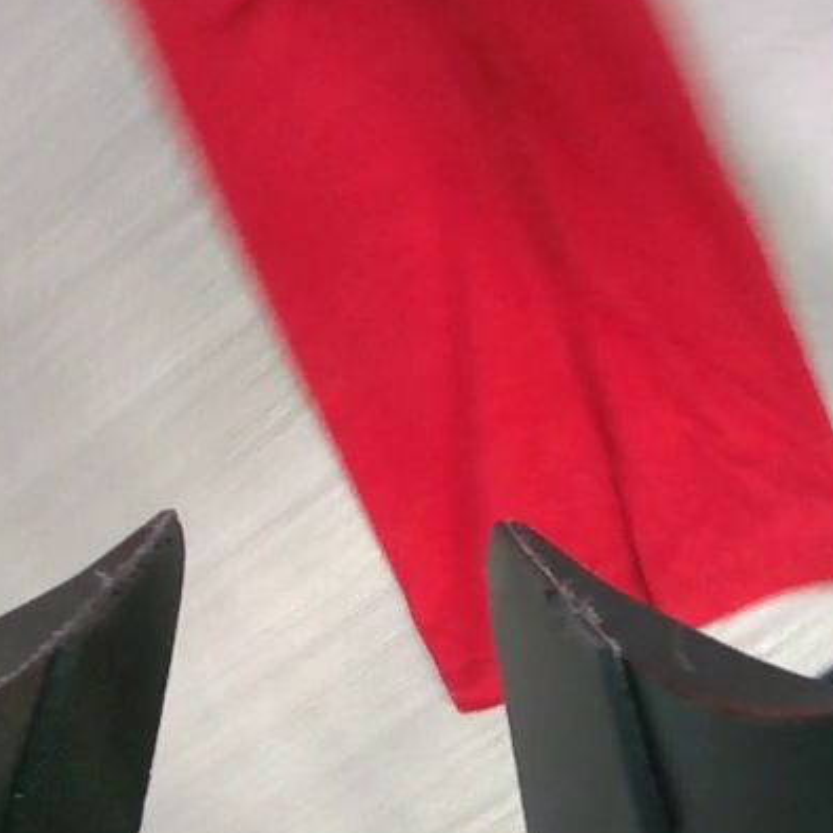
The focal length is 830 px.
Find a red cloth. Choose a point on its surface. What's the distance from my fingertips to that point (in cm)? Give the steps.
Where the fingertips would meet: at (341, 532), depth ≈ 14.9 cm
Red cloth: at (507, 252), depth ≈ 39.8 cm
Forward = object depth - fingertip depth = 39.8 - 14.9 = 24.9 cm
Right of the fingertips ≈ 7.4 cm
Down from the fingertips ≈ -10.4 cm
Straight-line distance = √(forward² + right² + down²) = √(24.9² + 7.4² + (-10.4)²) = 28.0 cm
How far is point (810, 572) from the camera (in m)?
0.414
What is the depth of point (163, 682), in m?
0.138
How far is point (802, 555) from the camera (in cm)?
41.2
